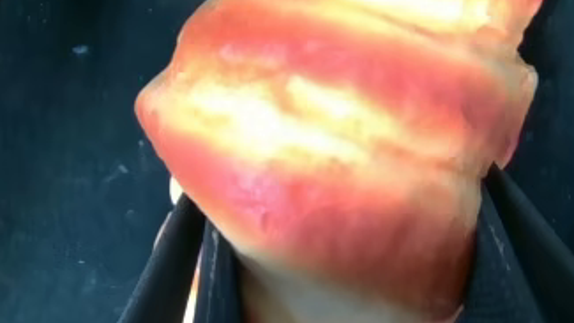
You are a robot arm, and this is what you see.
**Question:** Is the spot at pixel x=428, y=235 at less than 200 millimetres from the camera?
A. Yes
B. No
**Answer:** A

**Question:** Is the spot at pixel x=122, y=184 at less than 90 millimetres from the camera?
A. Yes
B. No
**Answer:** B

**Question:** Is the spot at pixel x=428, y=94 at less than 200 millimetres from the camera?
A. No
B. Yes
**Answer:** B

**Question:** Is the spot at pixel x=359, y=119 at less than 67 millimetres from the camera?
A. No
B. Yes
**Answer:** A

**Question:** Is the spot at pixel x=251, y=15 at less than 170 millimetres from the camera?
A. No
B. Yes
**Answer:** B

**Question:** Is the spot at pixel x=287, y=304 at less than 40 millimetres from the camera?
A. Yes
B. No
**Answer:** B

